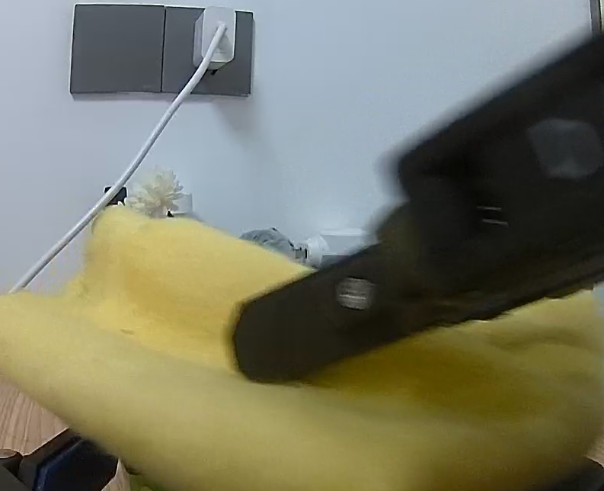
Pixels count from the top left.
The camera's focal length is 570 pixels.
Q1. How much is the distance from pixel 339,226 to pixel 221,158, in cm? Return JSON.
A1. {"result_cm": 12.9}

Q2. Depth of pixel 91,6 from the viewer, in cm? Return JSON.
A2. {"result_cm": 43.8}

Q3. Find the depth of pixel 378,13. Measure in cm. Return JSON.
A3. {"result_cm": 52.7}

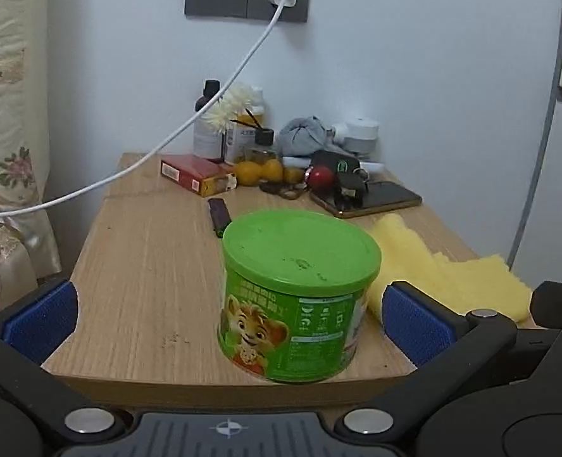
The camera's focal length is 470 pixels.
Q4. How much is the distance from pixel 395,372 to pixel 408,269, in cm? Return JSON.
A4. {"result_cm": 10.0}

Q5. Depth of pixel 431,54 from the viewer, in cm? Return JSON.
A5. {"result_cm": 62.4}

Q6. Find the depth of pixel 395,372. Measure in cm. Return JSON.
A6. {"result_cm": 29.3}

